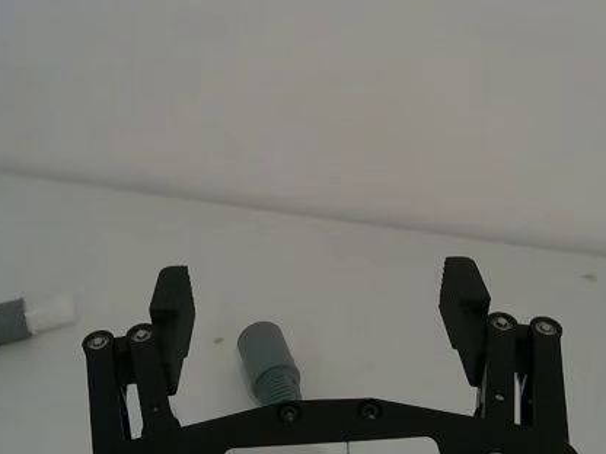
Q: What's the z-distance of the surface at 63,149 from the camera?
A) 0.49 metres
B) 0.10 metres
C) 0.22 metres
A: A
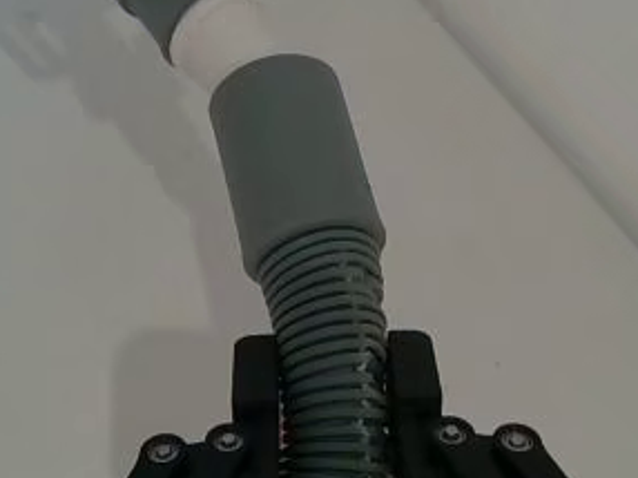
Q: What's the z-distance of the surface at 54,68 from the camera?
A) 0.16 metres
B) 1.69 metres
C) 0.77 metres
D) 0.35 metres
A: D
